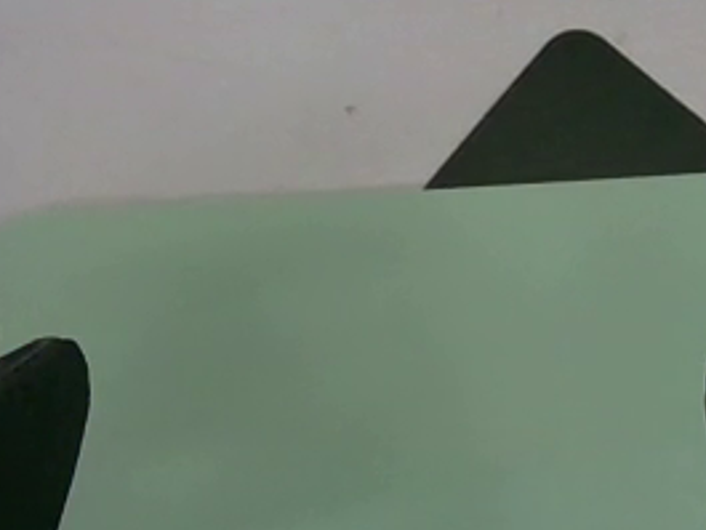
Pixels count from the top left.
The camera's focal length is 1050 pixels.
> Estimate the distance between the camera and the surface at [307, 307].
Approx. 10.9 inches.
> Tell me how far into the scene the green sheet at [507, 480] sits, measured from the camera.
Approx. 10.9 inches.
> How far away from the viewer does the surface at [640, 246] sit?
Approx. 11.3 inches.
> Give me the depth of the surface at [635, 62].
Approx. 12.1 inches.
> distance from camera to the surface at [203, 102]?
Approx. 11.9 inches.
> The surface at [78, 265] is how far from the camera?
Approx. 10.8 inches.
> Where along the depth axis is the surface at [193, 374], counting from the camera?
Approx. 10.7 inches.
